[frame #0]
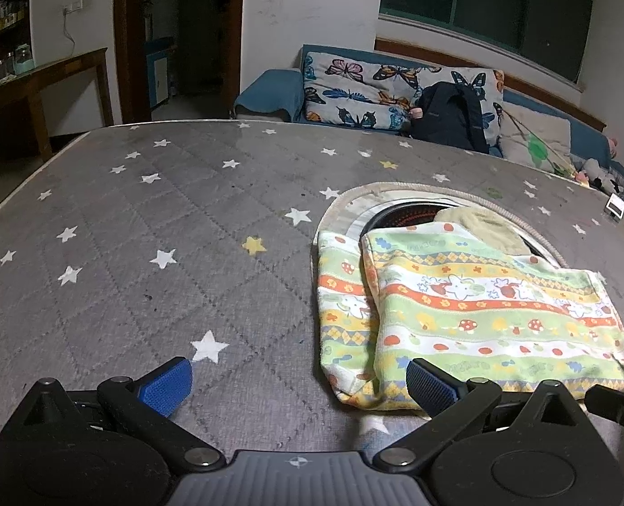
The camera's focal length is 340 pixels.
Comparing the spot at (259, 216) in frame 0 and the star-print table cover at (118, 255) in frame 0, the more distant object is the spot at (259, 216) in frame 0.
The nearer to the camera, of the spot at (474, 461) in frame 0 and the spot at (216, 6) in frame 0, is the spot at (474, 461) in frame 0.
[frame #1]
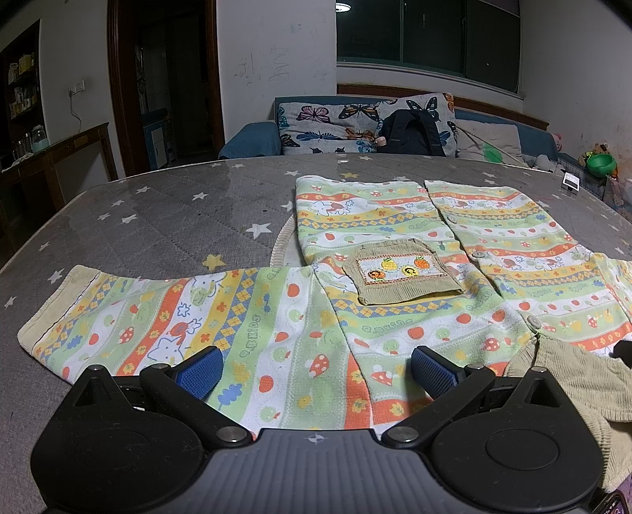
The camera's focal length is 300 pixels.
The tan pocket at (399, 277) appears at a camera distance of 0.193 meters.
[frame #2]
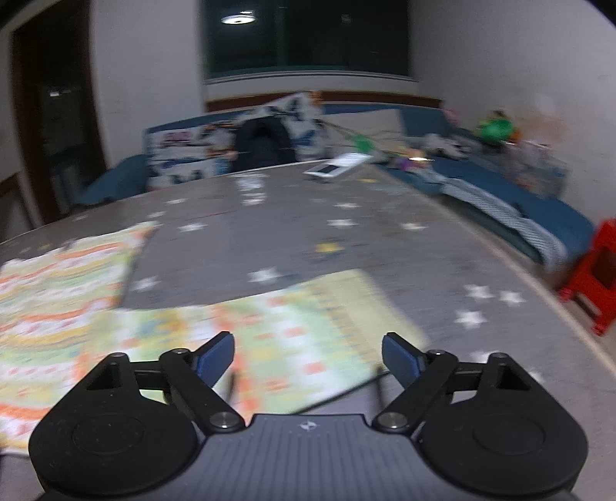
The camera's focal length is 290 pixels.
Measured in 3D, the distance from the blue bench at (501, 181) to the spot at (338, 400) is 1.639 meters.
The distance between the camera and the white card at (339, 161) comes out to 0.506 meters.
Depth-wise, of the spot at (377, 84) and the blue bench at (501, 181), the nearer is the blue bench at (501, 181).
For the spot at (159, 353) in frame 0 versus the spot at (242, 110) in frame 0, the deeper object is the spot at (242, 110) in frame 0.
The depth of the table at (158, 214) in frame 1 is 0.315 meters.
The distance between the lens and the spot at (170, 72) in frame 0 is 2.851 meters.
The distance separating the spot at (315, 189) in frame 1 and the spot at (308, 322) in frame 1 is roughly 0.198 meters.
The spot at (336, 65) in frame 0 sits 1.568 meters from the camera.
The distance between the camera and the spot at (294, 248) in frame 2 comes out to 0.294 meters.
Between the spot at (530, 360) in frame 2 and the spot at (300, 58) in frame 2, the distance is 2.808 meters.
